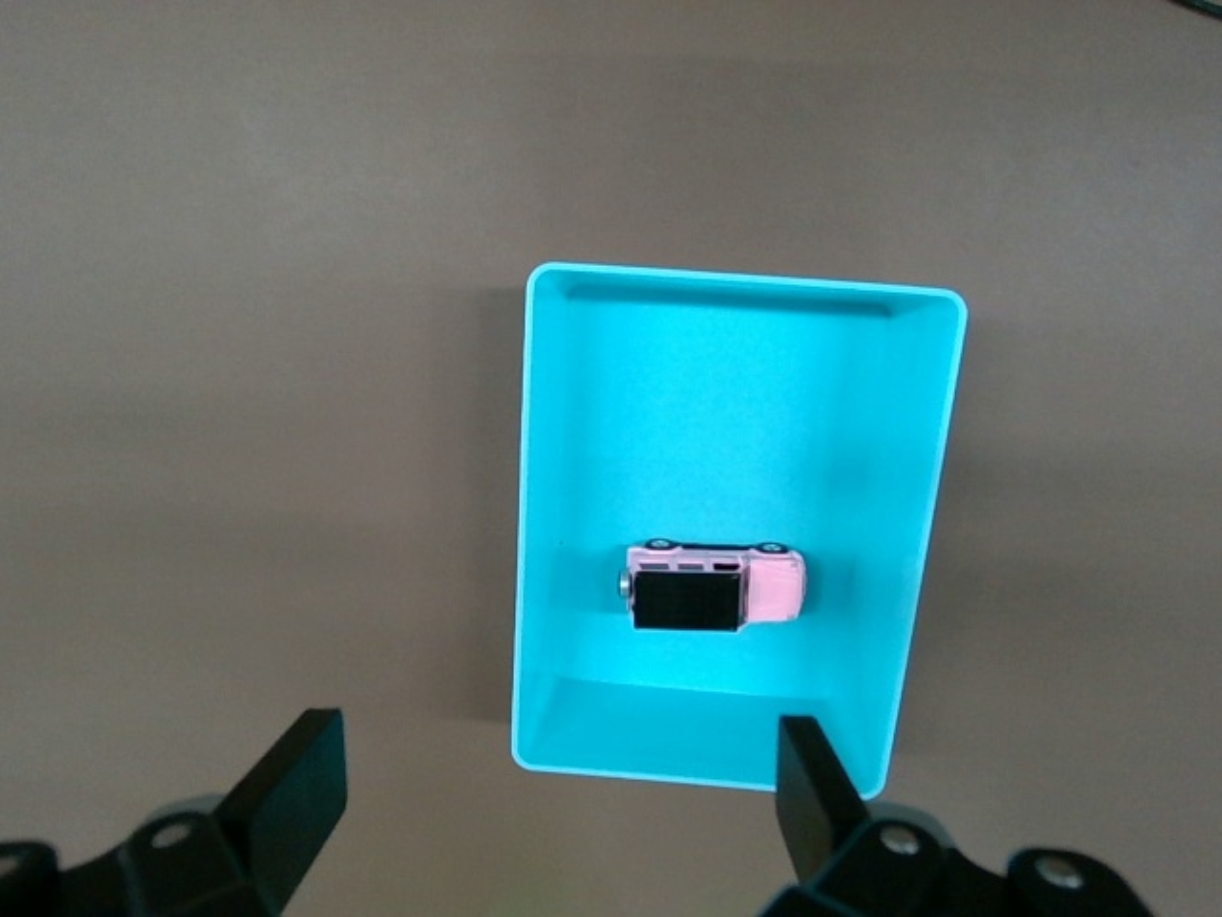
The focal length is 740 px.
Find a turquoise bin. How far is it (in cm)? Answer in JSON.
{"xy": [728, 409], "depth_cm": 51.6}
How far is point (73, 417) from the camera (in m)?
0.549
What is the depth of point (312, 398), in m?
0.535
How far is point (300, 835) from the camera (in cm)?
13.0
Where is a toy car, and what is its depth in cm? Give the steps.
Location: (680, 587)
Edge pixels: (619, 582), (804, 589)
Span in pixels = √((804 − 619)² + (589 − 582)²) = 185 px
Actual span ≈ 12.8 cm
Depth = focal length × actual span / span in pixels = 740 × 12.8 / 185 = 51.2 cm
